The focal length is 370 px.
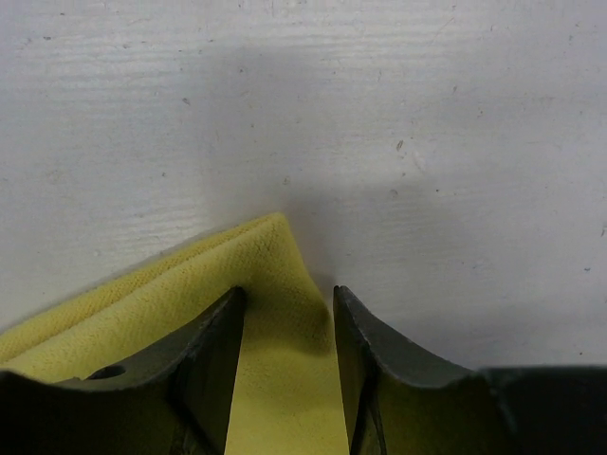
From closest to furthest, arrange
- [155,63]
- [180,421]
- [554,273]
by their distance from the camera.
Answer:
1. [180,421]
2. [155,63]
3. [554,273]

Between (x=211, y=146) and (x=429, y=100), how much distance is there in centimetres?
8.0

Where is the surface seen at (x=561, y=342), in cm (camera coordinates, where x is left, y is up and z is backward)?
(-12.3, -5.5, -17.9)

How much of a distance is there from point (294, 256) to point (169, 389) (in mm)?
86

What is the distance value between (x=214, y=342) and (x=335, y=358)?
8.5 cm

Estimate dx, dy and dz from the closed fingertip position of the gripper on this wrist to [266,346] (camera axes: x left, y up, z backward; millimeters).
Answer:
(11, -26, -12)

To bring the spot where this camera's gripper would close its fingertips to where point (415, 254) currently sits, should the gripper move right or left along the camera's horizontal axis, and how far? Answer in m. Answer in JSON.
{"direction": "right", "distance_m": 0.053}

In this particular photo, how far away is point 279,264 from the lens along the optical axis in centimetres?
14.5

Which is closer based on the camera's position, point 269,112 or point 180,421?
point 180,421

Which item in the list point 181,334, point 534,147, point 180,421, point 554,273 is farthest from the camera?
point 554,273

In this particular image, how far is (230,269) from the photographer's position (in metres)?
0.144

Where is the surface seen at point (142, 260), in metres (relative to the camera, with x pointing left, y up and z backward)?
(0.066, -0.012, -0.145)

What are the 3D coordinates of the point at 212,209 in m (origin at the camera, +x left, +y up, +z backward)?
(0.037, 0.008, -0.140)

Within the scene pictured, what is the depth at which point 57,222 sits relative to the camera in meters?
0.136

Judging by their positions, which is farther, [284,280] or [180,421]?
[284,280]

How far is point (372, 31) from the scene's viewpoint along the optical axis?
0.403ft

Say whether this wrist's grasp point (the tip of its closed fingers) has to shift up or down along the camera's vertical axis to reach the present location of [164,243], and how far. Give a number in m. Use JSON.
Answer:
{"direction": "up", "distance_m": 0.020}

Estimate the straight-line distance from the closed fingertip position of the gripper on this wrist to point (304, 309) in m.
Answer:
0.013

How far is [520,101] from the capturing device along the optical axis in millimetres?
135

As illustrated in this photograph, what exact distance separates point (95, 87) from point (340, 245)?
103 mm

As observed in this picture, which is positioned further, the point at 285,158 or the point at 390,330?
the point at 285,158

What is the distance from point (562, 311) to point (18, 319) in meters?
0.239

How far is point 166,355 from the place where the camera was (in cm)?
8.1

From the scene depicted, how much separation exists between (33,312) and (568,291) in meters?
0.232

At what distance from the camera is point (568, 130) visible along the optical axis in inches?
5.55

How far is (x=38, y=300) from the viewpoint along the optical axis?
14.7cm

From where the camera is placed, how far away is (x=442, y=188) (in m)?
0.145
